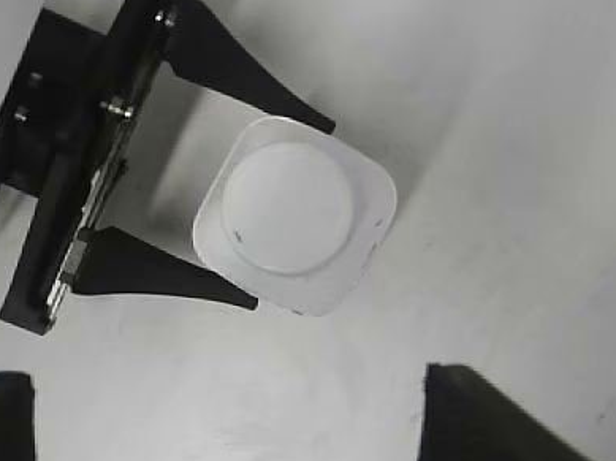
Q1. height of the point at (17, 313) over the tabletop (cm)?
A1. It's 7.0cm up.

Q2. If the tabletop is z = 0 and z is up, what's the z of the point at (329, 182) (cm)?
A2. It's 12.0cm up.

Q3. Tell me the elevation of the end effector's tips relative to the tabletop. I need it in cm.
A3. I'd estimate 22.3cm.

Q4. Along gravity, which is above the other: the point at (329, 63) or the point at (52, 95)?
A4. It's the point at (52, 95).

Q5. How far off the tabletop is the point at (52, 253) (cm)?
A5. Its height is 6.7cm.

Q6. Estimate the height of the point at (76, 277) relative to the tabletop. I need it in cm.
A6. It's 6.6cm up.

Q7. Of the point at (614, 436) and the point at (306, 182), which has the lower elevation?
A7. It's the point at (614, 436).

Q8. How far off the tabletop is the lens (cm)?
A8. The camera is at 34.4cm.

